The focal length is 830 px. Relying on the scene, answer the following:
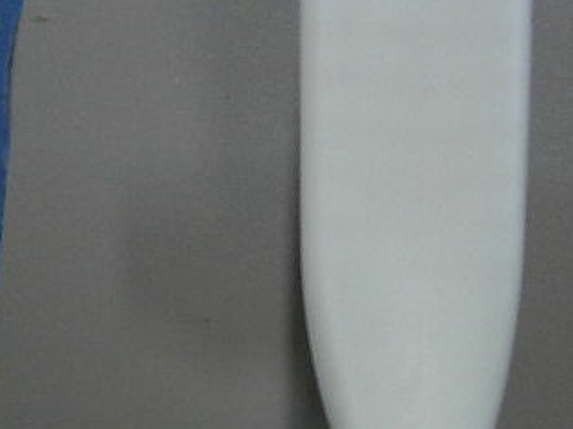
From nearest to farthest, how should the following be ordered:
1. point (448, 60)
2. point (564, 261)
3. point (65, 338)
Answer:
point (448, 60) < point (564, 261) < point (65, 338)

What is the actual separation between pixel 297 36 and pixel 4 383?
5.78 inches

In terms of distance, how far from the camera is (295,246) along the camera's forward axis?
264 mm

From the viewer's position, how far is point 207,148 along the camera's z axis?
0.269 meters

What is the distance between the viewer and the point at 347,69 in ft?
0.397

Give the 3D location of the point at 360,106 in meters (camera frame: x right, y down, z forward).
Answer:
(0.011, -0.016, 0.121)

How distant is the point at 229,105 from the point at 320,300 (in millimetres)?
155

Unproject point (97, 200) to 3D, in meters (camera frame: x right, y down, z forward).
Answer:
(-0.061, -0.005, 0.273)

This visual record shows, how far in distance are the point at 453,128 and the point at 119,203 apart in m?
0.171

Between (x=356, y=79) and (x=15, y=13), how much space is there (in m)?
0.193

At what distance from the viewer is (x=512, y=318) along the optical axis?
124 mm

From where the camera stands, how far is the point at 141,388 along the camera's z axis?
0.268m

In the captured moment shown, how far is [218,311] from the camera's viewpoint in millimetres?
266

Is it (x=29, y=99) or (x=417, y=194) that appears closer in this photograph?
(x=417, y=194)

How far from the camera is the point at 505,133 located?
0.121 m

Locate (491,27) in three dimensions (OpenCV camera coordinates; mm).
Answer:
(30, -27, 121)

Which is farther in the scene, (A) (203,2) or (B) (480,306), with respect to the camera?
(A) (203,2)

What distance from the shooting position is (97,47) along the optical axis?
0.275m

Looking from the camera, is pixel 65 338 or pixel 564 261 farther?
pixel 65 338

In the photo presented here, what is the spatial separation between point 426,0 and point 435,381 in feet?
0.183

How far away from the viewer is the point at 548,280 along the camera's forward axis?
25.2 centimetres

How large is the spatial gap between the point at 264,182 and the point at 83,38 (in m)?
0.076

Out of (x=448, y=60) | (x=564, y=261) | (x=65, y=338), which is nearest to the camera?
(x=448, y=60)
